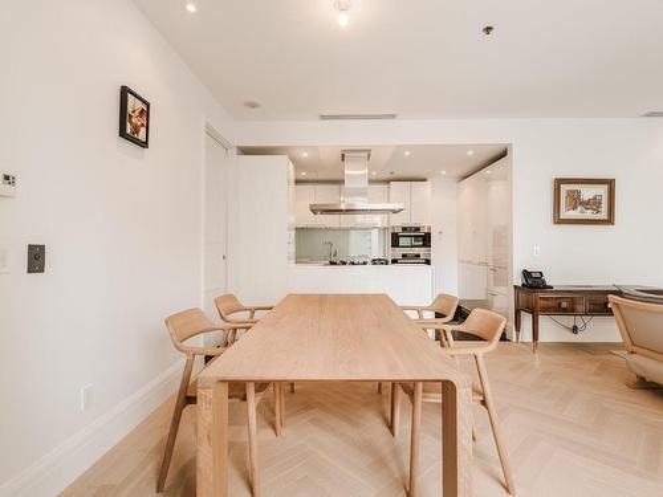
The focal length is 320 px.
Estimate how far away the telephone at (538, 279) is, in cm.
367.0
